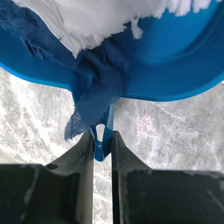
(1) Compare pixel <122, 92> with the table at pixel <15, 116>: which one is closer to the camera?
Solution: Pixel <122, 92>.
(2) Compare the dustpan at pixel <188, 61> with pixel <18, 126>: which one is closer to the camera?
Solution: The dustpan at pixel <188, 61>.
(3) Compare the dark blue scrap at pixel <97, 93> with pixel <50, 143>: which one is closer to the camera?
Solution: The dark blue scrap at pixel <97, 93>.
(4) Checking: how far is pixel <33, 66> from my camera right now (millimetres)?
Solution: Roughly 94 millimetres.
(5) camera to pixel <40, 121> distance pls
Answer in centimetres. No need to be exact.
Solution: Roughly 18 centimetres.
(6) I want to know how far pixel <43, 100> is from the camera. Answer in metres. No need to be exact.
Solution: Roughly 0.17 metres.
